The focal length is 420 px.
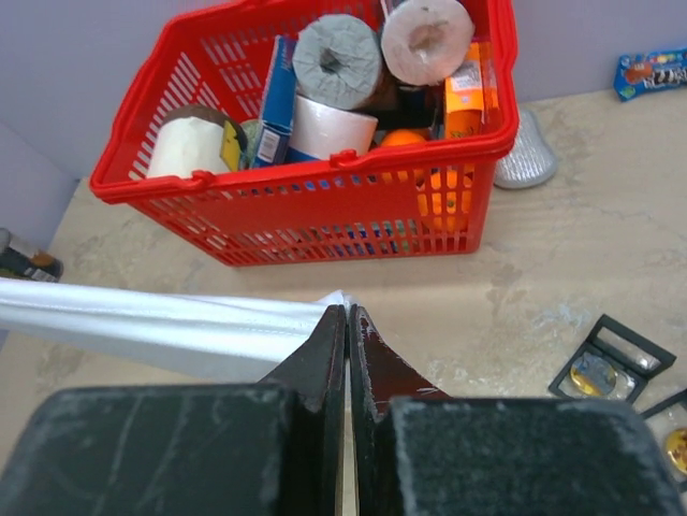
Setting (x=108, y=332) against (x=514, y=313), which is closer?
(x=108, y=332)

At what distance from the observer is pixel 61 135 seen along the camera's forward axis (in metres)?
0.796

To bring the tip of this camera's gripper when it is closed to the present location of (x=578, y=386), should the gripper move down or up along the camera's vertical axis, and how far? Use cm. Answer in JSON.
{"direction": "down", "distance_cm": 11.1}

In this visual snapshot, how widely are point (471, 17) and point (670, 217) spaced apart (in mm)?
343

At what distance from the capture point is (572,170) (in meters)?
0.581

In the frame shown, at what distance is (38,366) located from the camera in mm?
671

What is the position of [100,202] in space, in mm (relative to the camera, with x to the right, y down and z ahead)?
(-499, -123, 830)

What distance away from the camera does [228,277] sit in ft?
2.140

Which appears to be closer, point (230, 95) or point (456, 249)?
point (456, 249)

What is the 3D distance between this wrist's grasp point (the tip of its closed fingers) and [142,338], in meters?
0.101

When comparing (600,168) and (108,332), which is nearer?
(108,332)

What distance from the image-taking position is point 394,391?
0.251 feet

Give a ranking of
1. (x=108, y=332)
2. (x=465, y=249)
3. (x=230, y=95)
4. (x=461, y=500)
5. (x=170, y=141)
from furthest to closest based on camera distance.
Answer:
(x=230, y=95)
(x=465, y=249)
(x=170, y=141)
(x=108, y=332)
(x=461, y=500)

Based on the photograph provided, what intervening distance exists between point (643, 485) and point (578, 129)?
69.2 centimetres

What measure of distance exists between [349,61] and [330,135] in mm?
85

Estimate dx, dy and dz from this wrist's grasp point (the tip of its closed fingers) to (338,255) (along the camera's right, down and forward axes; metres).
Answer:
(-0.017, -0.031, 0.434)

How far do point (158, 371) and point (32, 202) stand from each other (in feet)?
1.612

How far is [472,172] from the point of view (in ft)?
1.261

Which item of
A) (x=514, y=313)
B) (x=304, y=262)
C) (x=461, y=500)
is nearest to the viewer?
(x=461, y=500)

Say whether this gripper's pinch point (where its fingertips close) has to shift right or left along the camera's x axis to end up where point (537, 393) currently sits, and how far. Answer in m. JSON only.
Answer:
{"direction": "right", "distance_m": 0.016}

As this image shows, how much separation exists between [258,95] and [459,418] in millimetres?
727

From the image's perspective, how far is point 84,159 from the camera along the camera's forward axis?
849 mm

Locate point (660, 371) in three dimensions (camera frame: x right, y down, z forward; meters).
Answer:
(0.295, 0.102, 0.398)

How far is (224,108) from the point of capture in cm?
68.6

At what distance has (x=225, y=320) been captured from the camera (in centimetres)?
16.7

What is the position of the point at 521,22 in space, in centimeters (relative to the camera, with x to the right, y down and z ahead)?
(22.8, -32.7, 56.4)

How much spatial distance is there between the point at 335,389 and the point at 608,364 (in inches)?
18.35
